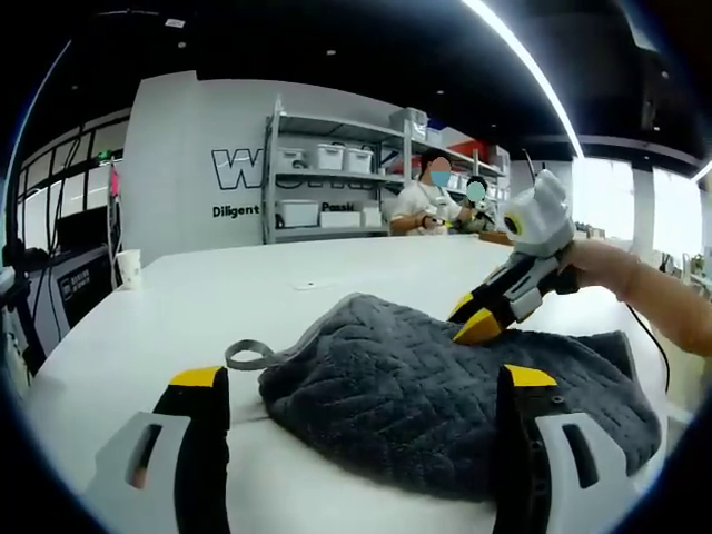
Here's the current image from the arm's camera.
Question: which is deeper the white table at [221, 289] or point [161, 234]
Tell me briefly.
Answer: Looks like point [161, 234].

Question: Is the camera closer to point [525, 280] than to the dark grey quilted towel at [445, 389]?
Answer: No

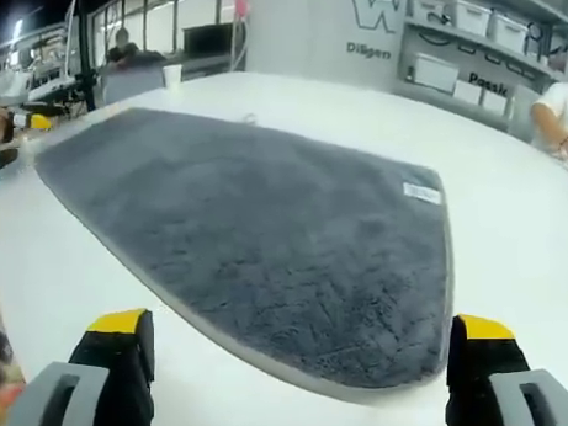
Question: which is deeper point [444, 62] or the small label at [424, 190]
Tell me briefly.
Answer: Looks like point [444, 62].

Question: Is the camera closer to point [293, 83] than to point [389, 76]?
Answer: Yes

